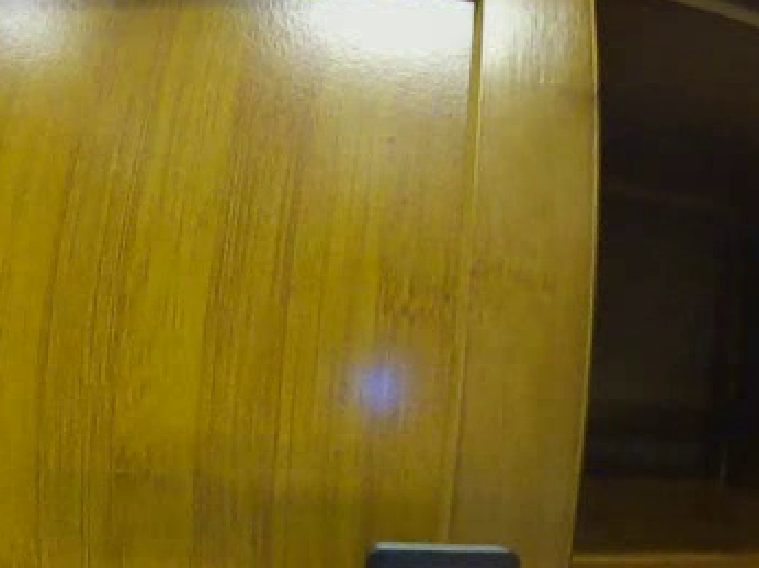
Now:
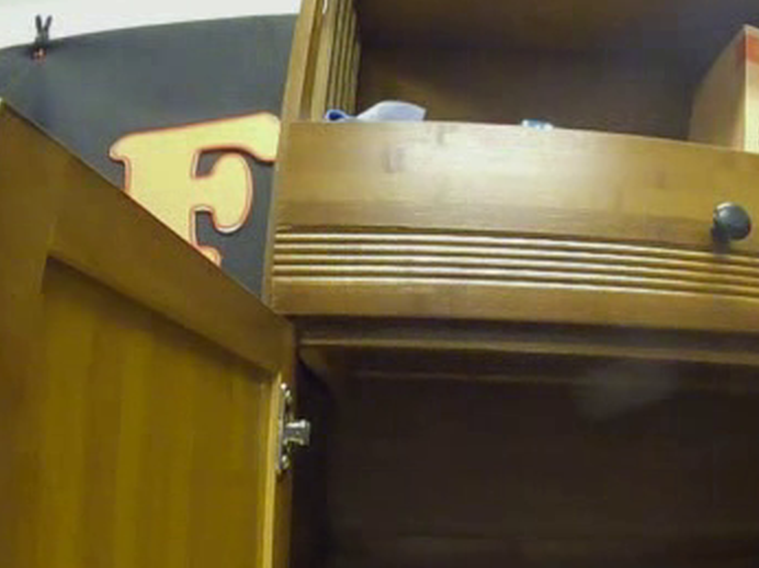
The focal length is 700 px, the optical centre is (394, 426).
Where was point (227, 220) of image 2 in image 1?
hidden
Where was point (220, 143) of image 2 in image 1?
out of view
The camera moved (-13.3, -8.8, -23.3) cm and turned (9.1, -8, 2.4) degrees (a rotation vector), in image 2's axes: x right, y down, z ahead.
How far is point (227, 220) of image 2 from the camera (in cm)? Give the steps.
Same point in image 1: hidden, so can't triangulate
Depth by eye ≈ 100.4 cm
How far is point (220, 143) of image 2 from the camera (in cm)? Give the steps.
Same point in image 1: out of view, so can't triangulate
Depth by eye ≈ 102.1 cm
